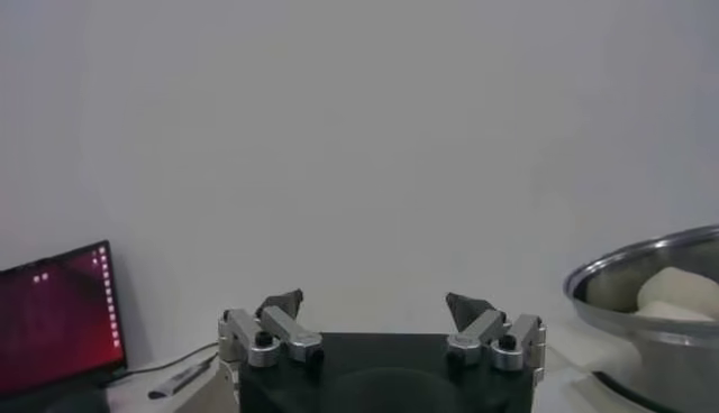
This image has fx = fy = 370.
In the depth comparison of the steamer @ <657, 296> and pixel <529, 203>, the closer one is the steamer @ <657, 296>.
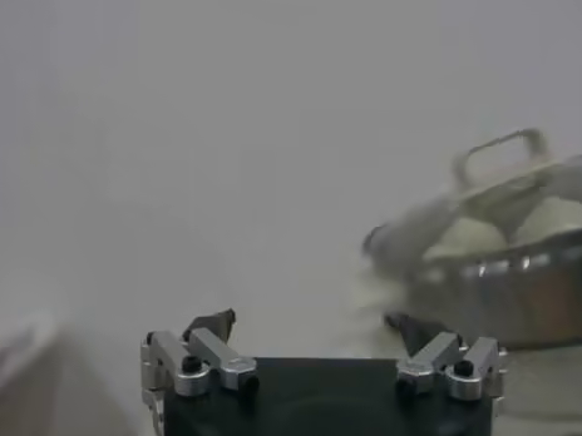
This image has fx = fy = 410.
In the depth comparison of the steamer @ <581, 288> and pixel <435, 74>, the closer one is the steamer @ <581, 288>.
